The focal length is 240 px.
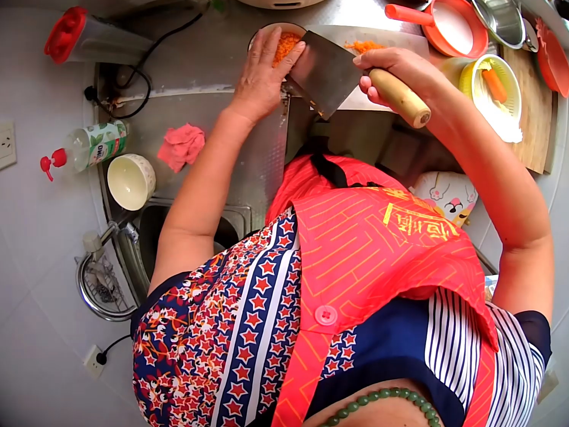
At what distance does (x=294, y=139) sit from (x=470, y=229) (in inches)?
41.93

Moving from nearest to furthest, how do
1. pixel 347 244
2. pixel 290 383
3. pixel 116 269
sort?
pixel 290 383, pixel 347 244, pixel 116 269

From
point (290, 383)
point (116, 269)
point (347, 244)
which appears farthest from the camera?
point (116, 269)

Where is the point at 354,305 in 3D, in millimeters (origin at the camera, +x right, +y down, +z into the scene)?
(53, 71, 166)

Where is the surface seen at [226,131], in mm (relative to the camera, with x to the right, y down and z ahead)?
(-88, -123, 332)

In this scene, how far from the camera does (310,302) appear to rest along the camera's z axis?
6.42 inches

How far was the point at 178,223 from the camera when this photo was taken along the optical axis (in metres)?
0.318

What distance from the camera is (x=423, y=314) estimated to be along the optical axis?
0.154 m

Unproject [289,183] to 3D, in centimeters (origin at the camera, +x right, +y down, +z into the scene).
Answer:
(1.2, -6.8, 52.4)

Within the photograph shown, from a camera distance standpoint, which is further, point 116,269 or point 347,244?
point 116,269

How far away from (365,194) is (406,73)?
0.142 meters

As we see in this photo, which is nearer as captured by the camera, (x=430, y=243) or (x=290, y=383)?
(x=290, y=383)

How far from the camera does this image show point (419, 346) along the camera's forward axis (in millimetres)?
135

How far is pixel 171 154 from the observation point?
19.76 inches

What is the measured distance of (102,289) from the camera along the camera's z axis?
1.546 feet

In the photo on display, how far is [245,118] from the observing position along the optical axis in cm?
33.1

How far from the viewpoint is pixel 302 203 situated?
0.238 m

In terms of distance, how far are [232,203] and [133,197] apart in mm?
266

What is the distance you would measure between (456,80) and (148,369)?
2.474 feet

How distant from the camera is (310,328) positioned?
148mm

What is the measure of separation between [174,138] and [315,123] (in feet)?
2.901

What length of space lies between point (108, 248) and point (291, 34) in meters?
0.764
